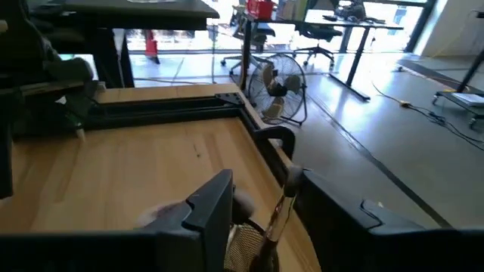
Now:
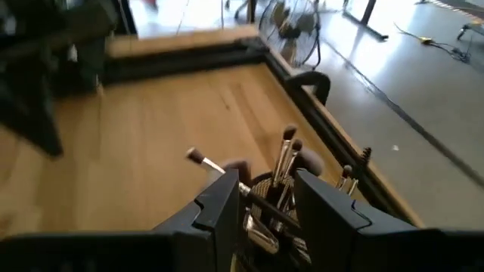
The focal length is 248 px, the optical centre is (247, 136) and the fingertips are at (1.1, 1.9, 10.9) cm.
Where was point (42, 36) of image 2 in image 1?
[18, 86]
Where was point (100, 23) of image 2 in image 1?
[77, 77]
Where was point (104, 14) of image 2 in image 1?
[86, 68]
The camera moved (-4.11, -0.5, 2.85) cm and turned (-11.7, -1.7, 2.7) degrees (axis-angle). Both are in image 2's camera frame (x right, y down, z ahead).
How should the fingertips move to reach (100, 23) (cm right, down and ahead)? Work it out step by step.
Same point in image 1: (77, 77)
Lens distortion: small
Corrected for the turn = (77, 77) rotated by (11.7, 1.7, -2.7) degrees = (72, 30)
Parallax in x = 72 - 100 = -28 px
Pixels from centre = 72 - 247 = -175 px
Depth = (focal length * move right - pixels from centre * move ahead) / parallax = (248 * (-4.11) - (-175) * 2.85) / (-28) = (-1019.28 - (-498.75)) / (-28) = -520.53 / (-28) = 18.6 cm
Right of the camera: about -11.2 cm
Down from the camera: about -8.6 cm
From the fingertips = (right, down, depth) - fingertips = (-11.2, -8.6, 18.6) - (1.1, 1.9, 10.9) = (-12.3, -10.5, 7.7) cm
Between the fingers? no
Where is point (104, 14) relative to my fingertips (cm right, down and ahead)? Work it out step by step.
Same point in image 1: (86, 68)
Lens distortion: small, but the parallax is too slight for a reliable depth
Estimated depth: about 18.3 cm
Right of the camera: about -10.7 cm
Down from the camera: about -9.2 cm
From the fingertips = (right, down, depth) - fingertips = (-10.7, -9.2, 18.3) - (1.1, 1.9, 10.9) = (-11.8, -11.1, 7.4) cm
Between the fingers? no
